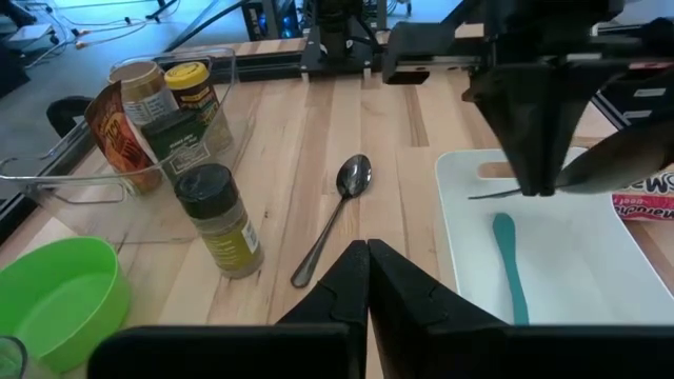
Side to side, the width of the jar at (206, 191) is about 1.6 inches.
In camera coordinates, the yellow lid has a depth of 15.4 inches.
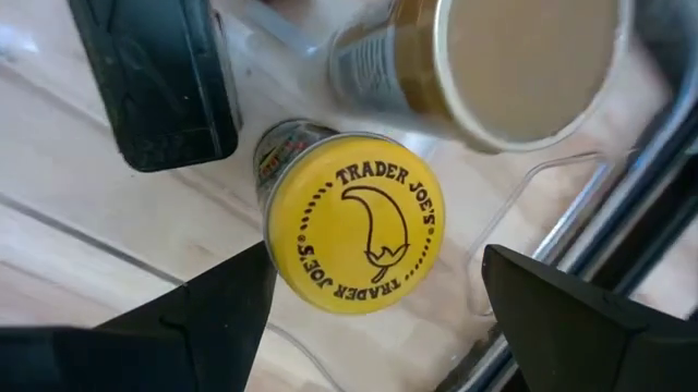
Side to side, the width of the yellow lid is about 1.9 inches.
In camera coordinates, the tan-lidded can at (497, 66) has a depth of 3.4 inches.
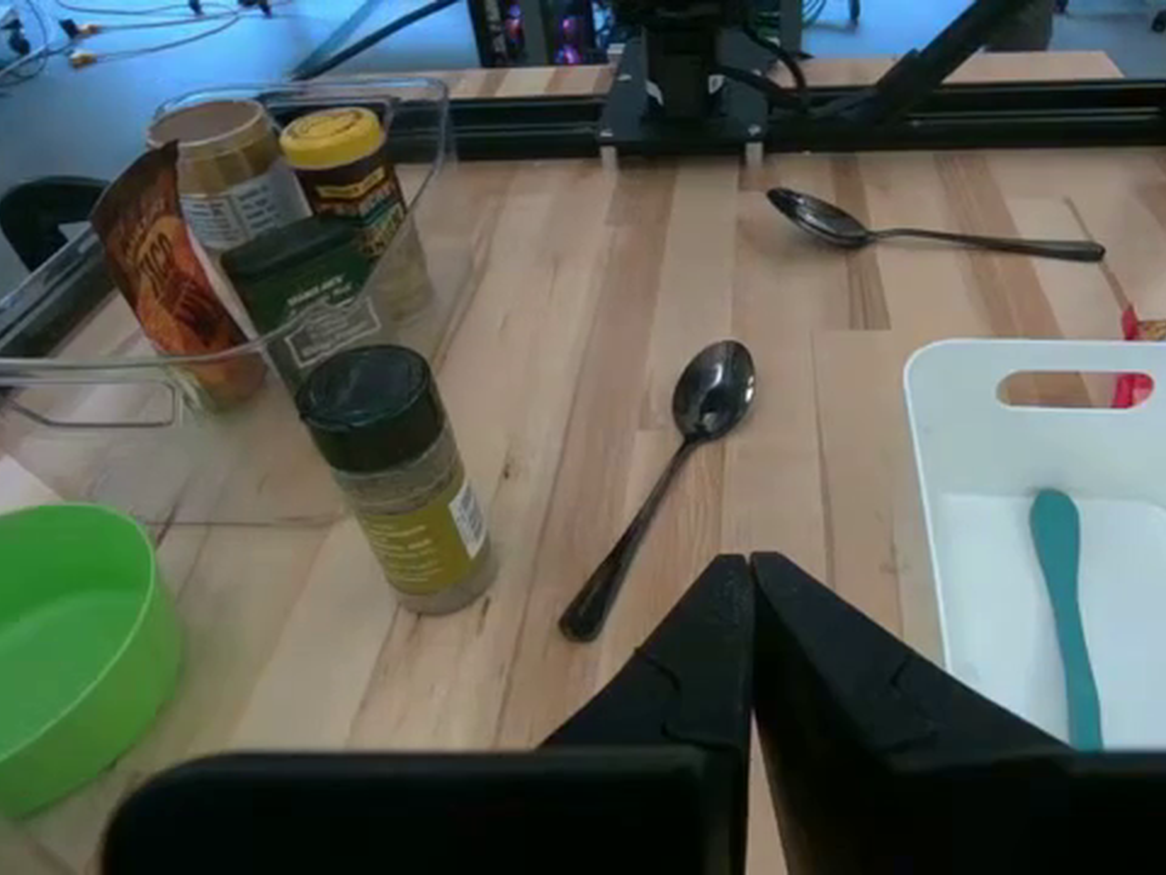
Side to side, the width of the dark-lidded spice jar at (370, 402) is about 1.5 inches.
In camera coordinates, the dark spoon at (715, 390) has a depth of 14.9 inches.
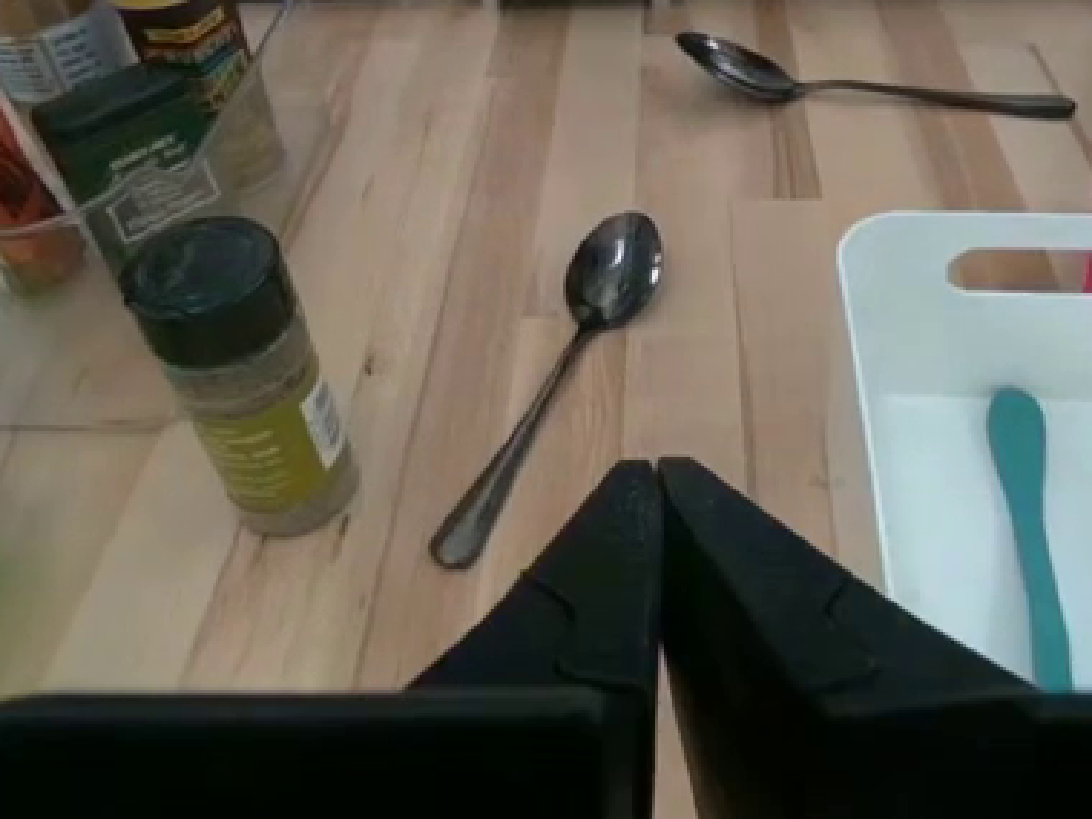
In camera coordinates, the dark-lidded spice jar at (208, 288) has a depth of 9.9 inches.
